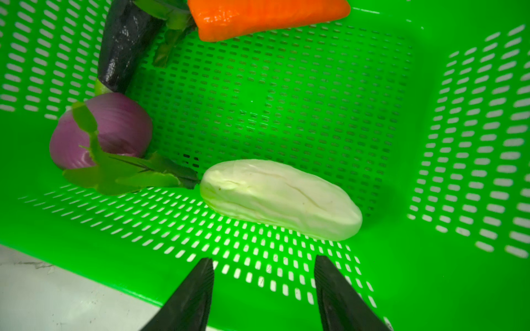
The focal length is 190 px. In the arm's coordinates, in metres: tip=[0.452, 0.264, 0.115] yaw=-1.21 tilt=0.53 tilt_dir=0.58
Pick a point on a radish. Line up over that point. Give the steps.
Radish: at (281, 197)
Going straight down, the gripper lands at: (269, 225)
Error right in the picture ~ 0.010 m
Error up in the picture ~ 0.026 m
Picture right, in the arm's axes = (cos(yaw), sin(yaw)) = (cos(-1.21), sin(-1.21)) = (0.353, -0.936)
Picture up, in the arm's axes = (-sin(yaw), cos(yaw)) = (0.936, 0.353)
Move = error right * picture right + error up * picture up = 0.010 * (0.353, -0.936) + 0.026 * (0.936, 0.353) = (0.028, 0.000) m
Target = tip + move = (0.452, 0.264) + (0.028, 0.000) = (0.480, 0.264) m
Distance to move = sqrt(0.028**2 + 0.000**2) = 0.028 m
Lined up already (within 0.02 m)? 0.028 >= 0.02, so no
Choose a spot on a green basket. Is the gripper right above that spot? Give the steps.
Green basket: at (459, 114)
Going straight down, the gripper lands at: (269, 225)
Error right in the picture ~ 0.141 m
Error up in the picture ~ 0.084 m
Picture right, in the arm's axes = (cos(yaw), sin(yaw)) = (cos(-1.21), sin(-1.21)) = (0.353, -0.936)
Picture up, in the arm's axes = (-sin(yaw), cos(yaw)) = (0.936, 0.353)
Move = error right * picture right + error up * picture up = 0.141 * (0.353, -0.936) + 0.084 * (0.936, 0.353) = (0.128, -0.102) m
Target = tip + move = (0.452, 0.264) + (0.128, -0.102) = (0.580, 0.162) m
Distance to move = sqrt(0.128**2 + (-0.102)**2) = 0.164 m
Lined up (within 0.02 m)? 0.164 >= 0.02, so no
